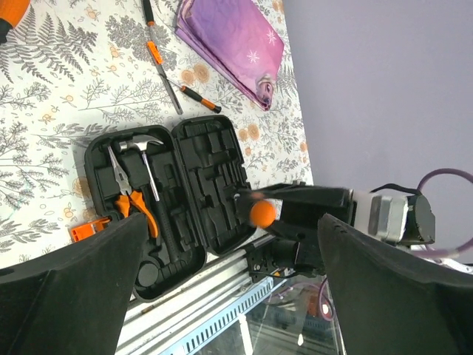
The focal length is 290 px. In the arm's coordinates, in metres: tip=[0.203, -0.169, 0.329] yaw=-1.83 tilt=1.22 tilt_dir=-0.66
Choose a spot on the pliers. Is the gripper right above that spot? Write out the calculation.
Pliers: pixel (130, 197)
Going straight down, the gripper lands at: (52, 223)
Error right in the picture ≈ 0.092 m
Error up in the picture ≈ 0.038 m
Picture right, in the arm's axes = (cos(yaw), sin(yaw)) = (cos(-1.83), sin(-1.83)) = (-0.256, -0.967)
Picture up, in the arm's axes = (-sin(yaw), cos(yaw)) = (0.967, -0.256)
Move = error right × picture right + error up × picture up = 0.092 × (-0.256, -0.967) + 0.038 × (0.967, -0.256) = (0.013, -0.099) m
New position = tip + move = (0.203, -0.169) + (0.013, -0.099) = (0.216, -0.268) m
Distance to move = √(0.013² + (-0.099)²) = 0.100 m
Lined up (within 0.02 m)? 0.100 ≥ 0.02, so no
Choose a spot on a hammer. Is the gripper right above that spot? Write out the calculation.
Hammer: pixel (138, 142)
Going straight down, the gripper lands at: (52, 223)
Error right in the picture ≈ 0.098 m
Error up in the picture ≈ 0.123 m
Picture right, in the arm's axes = (cos(yaw), sin(yaw)) = (cos(-1.83), sin(-1.83)) = (-0.256, -0.967)
Picture up, in the arm's axes = (-sin(yaw), cos(yaw)) = (0.967, -0.256)
Move = error right × picture right + error up × picture up = 0.098 × (-0.256, -0.967) + 0.123 × (0.967, -0.256) = (0.094, -0.126) m
New position = tip + move = (0.203, -0.169) + (0.094, -0.126) = (0.297, -0.295) m
Distance to move = √(0.094² + (-0.126)²) = 0.157 m
Lined up (within 0.02 m)? 0.157 ≥ 0.02, so no
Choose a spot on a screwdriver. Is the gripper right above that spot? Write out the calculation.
Screwdriver: pixel (186, 90)
Going straight down, the gripper lands at: (52, 223)
Error right in the picture ≈ 0.193 m
Error up in the picture ≈ 0.247 m
Picture right, in the arm's axes = (cos(yaw), sin(yaw)) = (cos(-1.83), sin(-1.83)) = (-0.256, -0.967)
Picture up, in the arm's axes = (-sin(yaw), cos(yaw)) = (0.967, -0.256)
Move = error right × picture right + error up × picture up = 0.193 × (-0.256, -0.967) + 0.247 × (0.967, -0.256) = (0.189, -0.250) m
New position = tip + move = (0.203, -0.169) + (0.189, -0.250) = (0.392, -0.419) m
Distance to move = √(0.189² + (-0.250)²) = 0.313 m
Lined up (within 0.02 m)? 0.313 ≥ 0.02, so no
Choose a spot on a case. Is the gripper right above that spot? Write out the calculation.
Case: pixel (199, 174)
Going straight down, the gripper lands at: (52, 223)
Error right in the picture ≈ 0.218 m
Error up in the picture ≈ 0.091 m
Picture right, in the arm's axes = (cos(yaw), sin(yaw)) = (cos(-1.83), sin(-1.83)) = (-0.256, -0.967)
Picture up, in the arm's axes = (-sin(yaw), cos(yaw)) = (0.967, -0.256)
Move = error right × picture right + error up × picture up = 0.218 × (-0.256, -0.967) + 0.091 × (0.967, -0.256) = (0.032, -0.234) m
New position = tip + move = (0.203, -0.169) + (0.032, -0.234) = (0.235, -0.403) m
Distance to move = √(0.032² + (-0.234)²) = 0.236 m
Lined up (within 0.02 m)? 0.236 ≥ 0.02, so no
